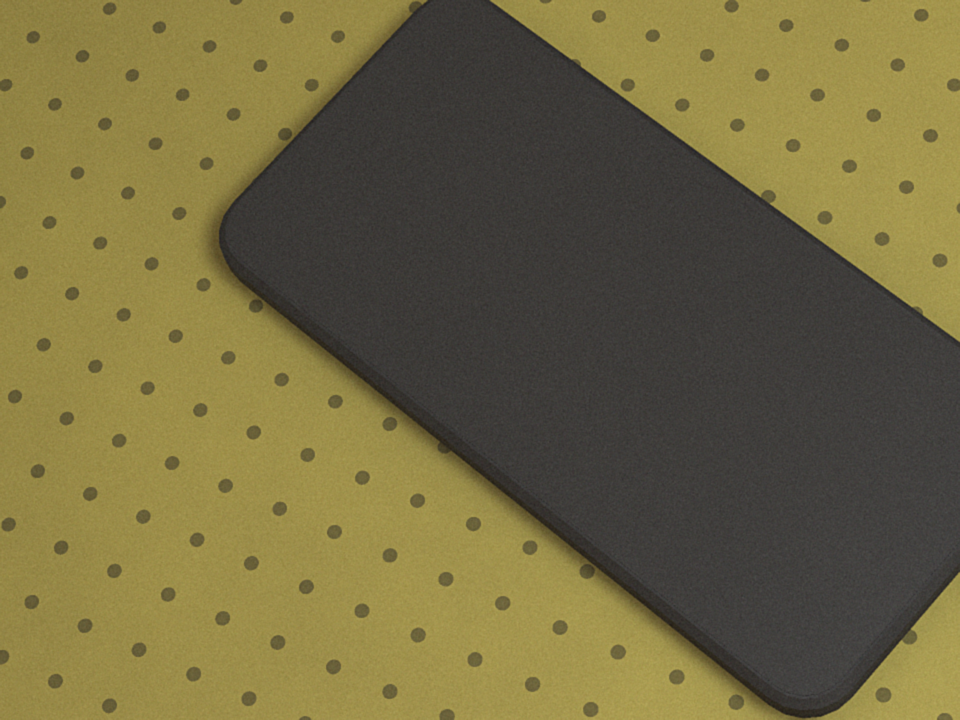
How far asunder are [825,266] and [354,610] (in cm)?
10.2

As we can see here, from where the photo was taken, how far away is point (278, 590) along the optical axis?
53.8cm

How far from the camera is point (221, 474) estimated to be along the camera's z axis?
54.8cm

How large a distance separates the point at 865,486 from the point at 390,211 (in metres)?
0.100

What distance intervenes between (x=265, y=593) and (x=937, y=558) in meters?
0.117

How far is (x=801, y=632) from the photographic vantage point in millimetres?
514

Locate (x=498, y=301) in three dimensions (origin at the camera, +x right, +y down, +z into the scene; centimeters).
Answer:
(0.3, -1.0, 54.5)

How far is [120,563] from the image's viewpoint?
0.544m

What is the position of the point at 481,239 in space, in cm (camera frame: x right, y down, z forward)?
(0.0, -2.2, 55.0)

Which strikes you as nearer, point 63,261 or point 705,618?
point 705,618

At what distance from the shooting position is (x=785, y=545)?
0.520 metres

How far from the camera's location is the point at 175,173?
1.879ft

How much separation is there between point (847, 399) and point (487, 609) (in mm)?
72

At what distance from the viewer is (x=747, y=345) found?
1.755ft

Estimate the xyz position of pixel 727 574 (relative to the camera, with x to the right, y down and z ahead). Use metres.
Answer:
(0.042, 0.036, 0.519)

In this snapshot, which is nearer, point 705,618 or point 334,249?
point 705,618

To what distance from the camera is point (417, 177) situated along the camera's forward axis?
556 millimetres

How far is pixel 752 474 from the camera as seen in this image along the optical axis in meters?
0.526

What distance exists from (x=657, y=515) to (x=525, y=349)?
39 mm

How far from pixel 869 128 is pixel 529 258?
0.067 meters
